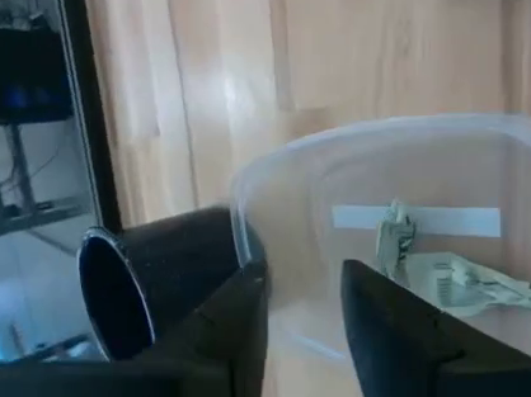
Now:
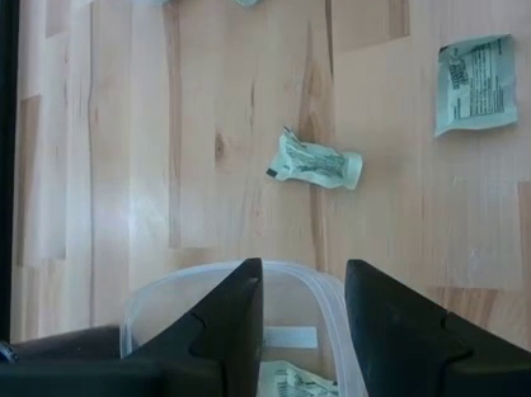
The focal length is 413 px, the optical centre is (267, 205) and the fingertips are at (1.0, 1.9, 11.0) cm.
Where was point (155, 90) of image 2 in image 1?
out of view
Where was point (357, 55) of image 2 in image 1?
out of view
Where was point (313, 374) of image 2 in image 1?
[496, 272]
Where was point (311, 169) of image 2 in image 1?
out of view
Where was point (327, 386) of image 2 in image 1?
[519, 289]
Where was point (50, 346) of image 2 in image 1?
[155, 235]
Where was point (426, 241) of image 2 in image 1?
out of view
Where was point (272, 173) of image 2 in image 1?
out of view
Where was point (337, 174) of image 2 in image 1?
out of view
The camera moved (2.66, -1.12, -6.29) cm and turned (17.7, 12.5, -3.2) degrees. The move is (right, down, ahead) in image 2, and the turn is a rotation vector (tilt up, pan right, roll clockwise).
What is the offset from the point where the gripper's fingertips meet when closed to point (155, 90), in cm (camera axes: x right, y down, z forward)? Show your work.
Same point in image 1: out of view, so can't triangulate
Depth ≈ 31.4 cm
Right of the camera = (x - centre x) × depth / focal length = (155 - 267) × 31.4 / 413 = -8.5 cm
Down from the camera = (y - centre y) × depth / focal length = (90 - 205) × 31.4 / 413 = -8.7 cm
From the fingertips = (right, down, depth) - fingertips = (-8.5, -8.7, 31.4) - (1.0, 1.9, 11.0) = (-9.5, -10.6, 20.4) cm
Between the fingers? no
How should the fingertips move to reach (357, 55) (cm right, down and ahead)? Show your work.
Same point in image 1: out of view, so can't triangulate
Depth ≈ 22.6 cm
Right of the camera = (x - centre x) × depth / focal length = (357 - 267) × 22.6 / 413 = 4.9 cm
Down from the camera = (y - centre y) × depth / focal length = (55 - 205) × 22.6 / 413 = -8.2 cm
From the fingertips = (right, down, depth) - fingertips = (4.9, -8.2, 22.6) - (1.0, 1.9, 11.0) = (3.9, -10.1, 11.6) cm
Between the fingers? no
